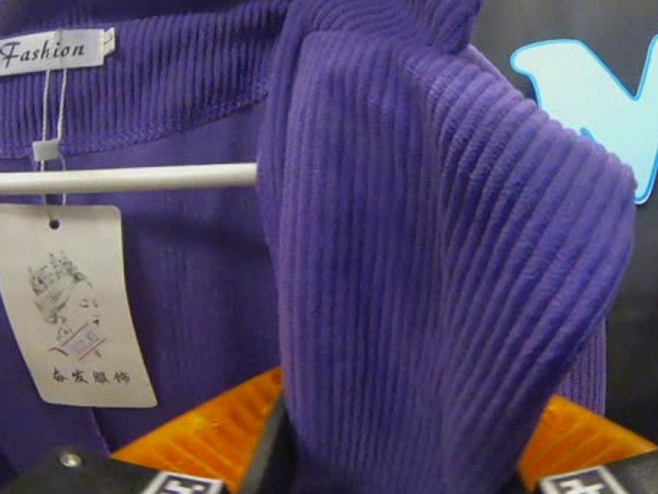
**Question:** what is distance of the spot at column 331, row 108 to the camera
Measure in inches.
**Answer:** around 3.8in

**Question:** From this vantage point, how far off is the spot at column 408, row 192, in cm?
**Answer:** around 9.6cm

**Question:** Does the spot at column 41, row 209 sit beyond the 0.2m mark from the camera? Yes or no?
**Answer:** no

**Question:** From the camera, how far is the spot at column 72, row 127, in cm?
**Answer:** around 13.6cm

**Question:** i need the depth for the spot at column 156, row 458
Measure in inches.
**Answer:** around 3.6in

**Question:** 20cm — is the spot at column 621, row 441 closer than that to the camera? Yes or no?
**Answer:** yes

